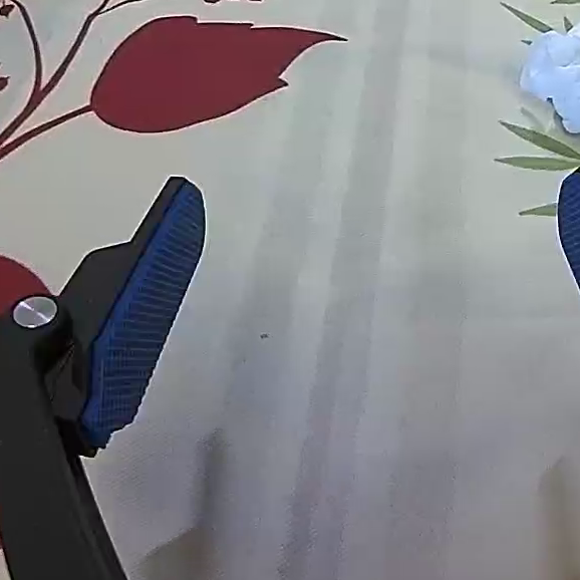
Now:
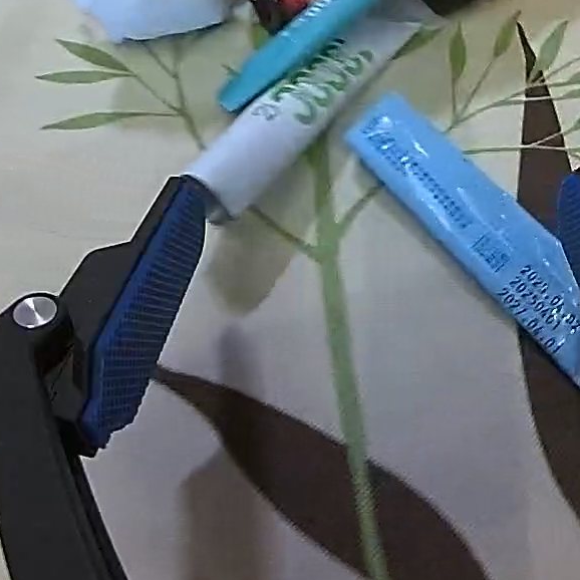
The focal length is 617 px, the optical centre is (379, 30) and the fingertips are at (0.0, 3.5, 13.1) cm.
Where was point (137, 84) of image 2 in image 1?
out of view
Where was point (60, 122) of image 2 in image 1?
[538, 208]
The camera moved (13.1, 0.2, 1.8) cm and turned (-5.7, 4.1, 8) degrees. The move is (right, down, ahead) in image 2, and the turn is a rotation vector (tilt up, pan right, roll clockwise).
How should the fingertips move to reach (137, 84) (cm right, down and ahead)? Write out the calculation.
Match in image 1: out of view, so can't triangulate
Estimated depth: about 16.8 cm
Right of the camera: about -7.0 cm
Down from the camera: about 1.6 cm
From the fingertips = (right, down, depth) - fingertips = (-7.0, 1.6, 16.8) - (0.0, 3.5, 13.1) = (-7.0, -1.9, 3.7) cm
Between the fingers? no
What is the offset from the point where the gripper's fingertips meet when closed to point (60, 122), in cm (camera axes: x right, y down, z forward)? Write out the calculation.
Match in image 1: (538, 208)
Lens distortion: too large to triangulate
Estimated depth: about 15.8 cm
Right of the camera: about -9.1 cm
Down from the camera: about 2.6 cm
From the fingertips = (right, down, depth) - fingertips = (-9.1, 2.6, 15.8) - (0.0, 3.5, 13.1) = (-9.1, -0.9, 2.7) cm
Between the fingers? no
